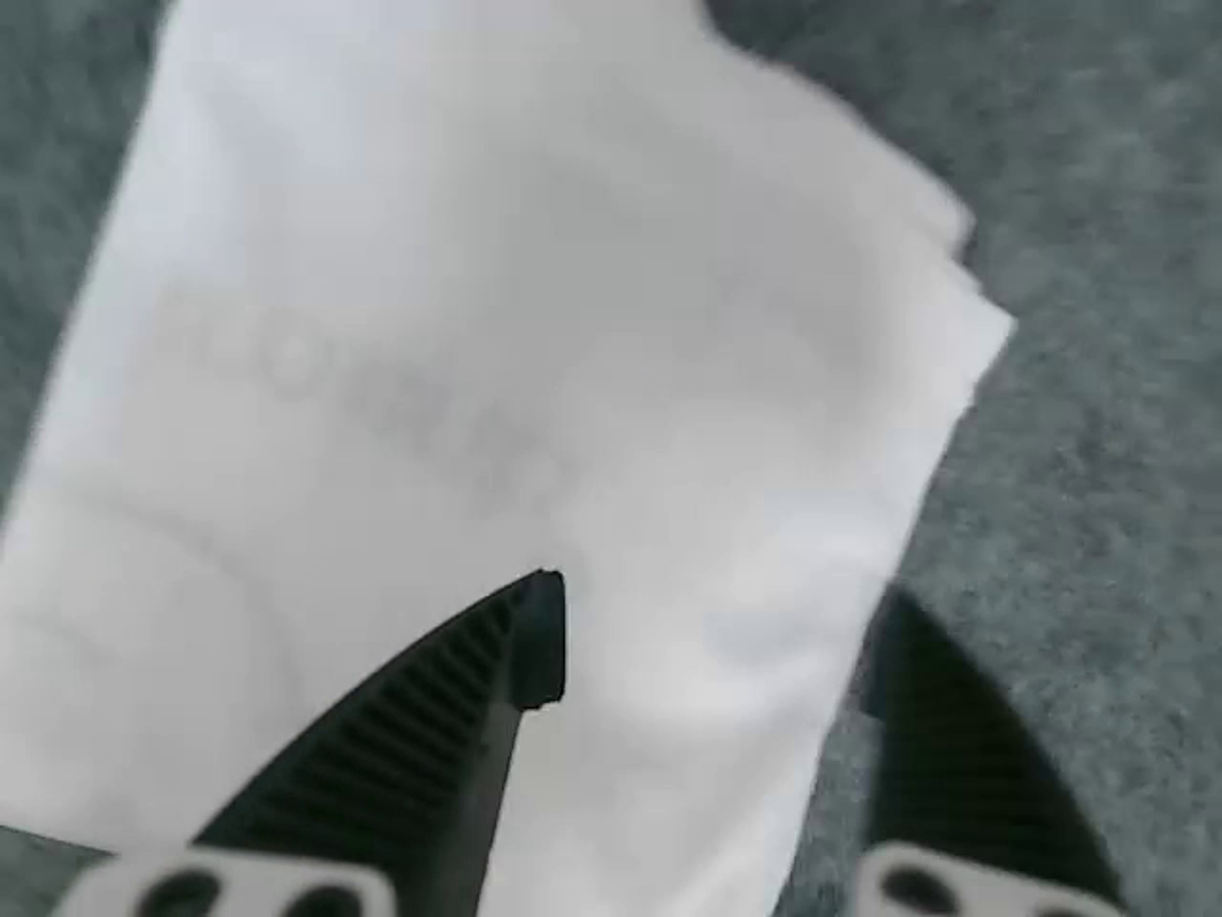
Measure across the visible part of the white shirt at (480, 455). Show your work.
Actual size ≈ 16.0 cm
Edges: (69, 321), (884, 587)
Size in pixels = √((884 - 69)² + (587 - 321)²) = 857 px
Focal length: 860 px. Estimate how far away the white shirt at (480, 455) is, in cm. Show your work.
Distance = focal length · actual size / size in pixels = 860 · 16.0 / 857 = 16.1 cm
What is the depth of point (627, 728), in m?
0.173
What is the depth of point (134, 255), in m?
0.148
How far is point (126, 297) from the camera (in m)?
0.149
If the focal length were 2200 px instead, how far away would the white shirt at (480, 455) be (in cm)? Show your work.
Distance = focal length · actual size / size in pixels = 2200 · 16.0 / 857 = 41.1 cm
